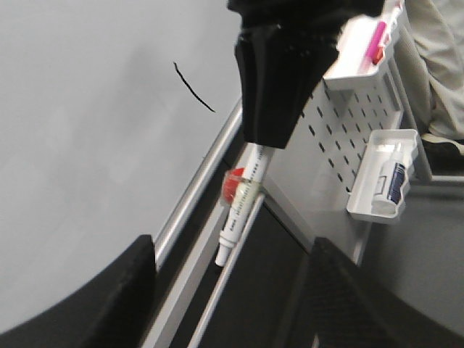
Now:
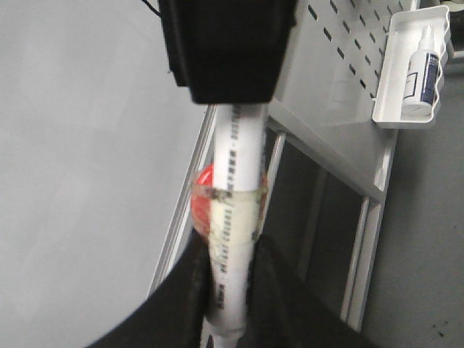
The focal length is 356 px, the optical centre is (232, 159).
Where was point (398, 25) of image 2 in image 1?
[376, 139]
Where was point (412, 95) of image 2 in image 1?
[381, 193]
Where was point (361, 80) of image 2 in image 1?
[339, 174]
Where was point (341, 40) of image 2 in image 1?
[324, 139]
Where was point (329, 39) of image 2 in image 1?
[313, 135]
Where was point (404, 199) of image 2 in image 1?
hidden
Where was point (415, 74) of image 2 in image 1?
[385, 177]
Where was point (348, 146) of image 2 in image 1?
[322, 226]
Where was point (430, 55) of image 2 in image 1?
[398, 164]
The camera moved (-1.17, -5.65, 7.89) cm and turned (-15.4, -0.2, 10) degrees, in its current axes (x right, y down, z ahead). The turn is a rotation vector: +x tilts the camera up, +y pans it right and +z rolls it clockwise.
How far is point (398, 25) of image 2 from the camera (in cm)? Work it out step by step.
Match in image 1: (376, 139)
Lens distortion: small
Corrected for the turn = (376, 139) rotated by (15.4, 0.2, -10) degrees = (372, 12)
Parallax in x = 372 - 398 = -26 px
Pixels from centre = 372 - 232 = 140 px
Depth = (focal length * move right - pixels from centre * move ahead) / parallax = (356 * (-1.17) - 140 * 7.89) / (-26) = (-416.52 - 1104.6) / (-26) = -1521.12 / (-26) = 58.5 cm
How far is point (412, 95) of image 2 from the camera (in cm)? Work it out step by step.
Match in image 1: (381, 193)
Lens distortion: small
Corrected for the turn = (381, 193) rotated by (15.4, 0.2, -10) degrees = (381, 70)
Parallax in x = 381 - 412 = -31 px
Pixels from centre = 381 - 232 = 149 px
Depth = (focal length * move right - pixels from centre * move ahead) / parallax = (356 * (-1.17) - 149 * 7.89) / (-31) = (-416.52 - 1175.61) / (-31) = -1592.13 / (-31) = 51.4 cm
